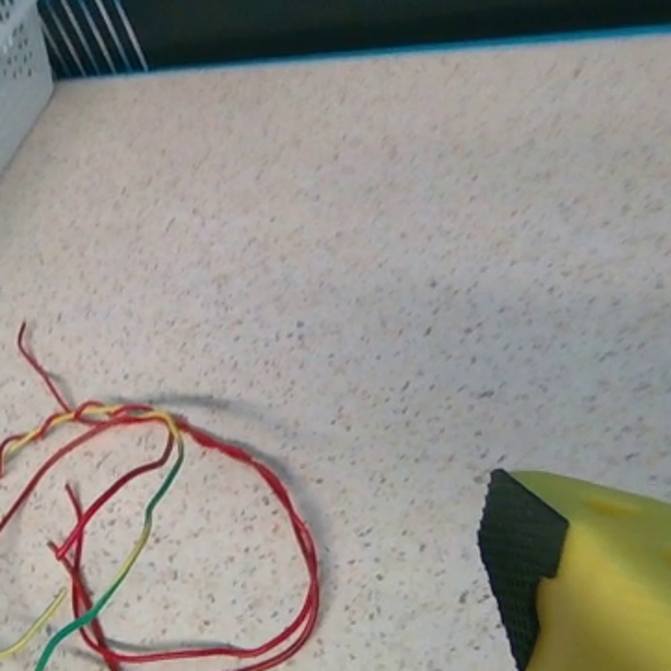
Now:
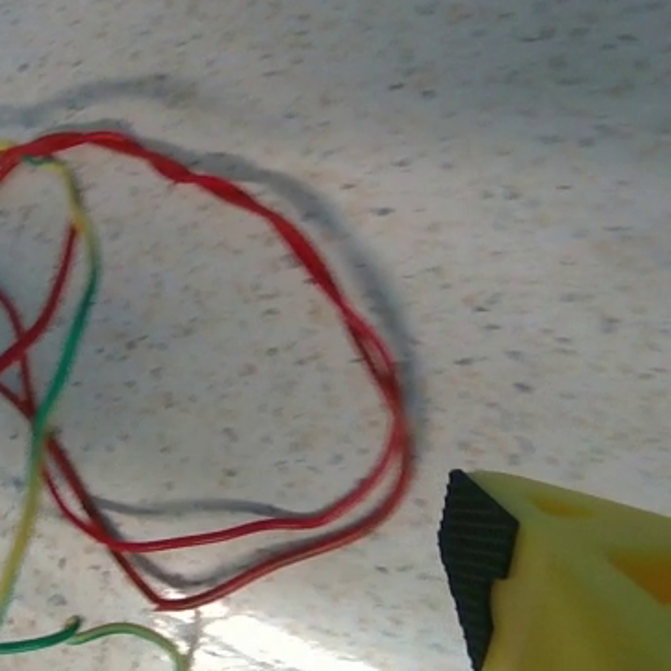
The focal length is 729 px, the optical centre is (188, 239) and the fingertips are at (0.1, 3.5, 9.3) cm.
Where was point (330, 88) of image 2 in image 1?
[300, 417]
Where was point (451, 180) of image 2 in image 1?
[354, 470]
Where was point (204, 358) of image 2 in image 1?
[203, 551]
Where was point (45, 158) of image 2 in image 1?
[127, 425]
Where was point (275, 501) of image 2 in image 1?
[232, 641]
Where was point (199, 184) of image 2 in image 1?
[220, 449]
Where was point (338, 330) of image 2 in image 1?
[287, 540]
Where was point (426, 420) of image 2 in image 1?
[328, 593]
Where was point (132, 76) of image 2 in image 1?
[192, 394]
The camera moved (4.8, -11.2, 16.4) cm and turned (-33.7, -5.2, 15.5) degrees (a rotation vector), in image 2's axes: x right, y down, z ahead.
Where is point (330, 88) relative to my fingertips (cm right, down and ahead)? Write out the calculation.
Same point in image 1: (300, 417)
Lens distortion: small
Without the rotation = (300, 417) rotated by (33.7, 5.2, -15.5) degrees = (362, -72)
Shift in y = -72 - 88 = -160 px
Pixels from centre = -72 - 239 = -311 px
Depth = (focal length × move down - pixels from centre × move ahead) / shift = (729 × (-11.2) - (-311) × 16.4) / (-160) = (-8164.8 - (-5100.4)) / (-160) = -3064.4 / (-160) = 19.2 cm
Right of the camera = (x - centre x) × depth / focal length = (330 - 188) × 19.2 / 729 = 3.7 cm
Down from the camera = (y - centre y) × depth / focal length = (88 - 239) × 19.2 / 729 = -4.0 cm
Offset = (right, down, depth) - fingertips = (3.7, -4.0, 19.2) - (0.1, 3.5, 9.3) = (3.6, -7.5, 9.9) cm
Between the fingers? no
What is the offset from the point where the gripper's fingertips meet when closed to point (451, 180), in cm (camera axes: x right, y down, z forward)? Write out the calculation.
Same point in image 1: (354, 470)
Lens distortion: small
Without the rotation = (354, 470) rotated by (33.7, 5.2, -15.5) degrees = (426, -32)
Shift in y = -32 - 180 = -212 px
Pixels from centre = -32 - 239 = -271 px
Depth = (focal length × move down - pixels from centre × move ahead) / shift = (729 × (-11.2) - (-271) × 16.4) / (-212) = (-8164.8 - (-4444.4)) / (-212) = -3720.4 / (-212) = 17.5 cm
Right of the camera = (x - centre x) × depth / focal length = (451 - 188) × 17.5 / 729 = 6.3 cm
Down from the camera = (y - centre y) × depth / focal length = (180 - 239) × 17.5 / 729 = -1.4 cm
Offset = (right, down, depth) - fingertips = (6.3, -1.4, 17.5) - (0.1, 3.5, 9.3) = (6.2, -4.9, 8.2) cm
Between the fingers? no
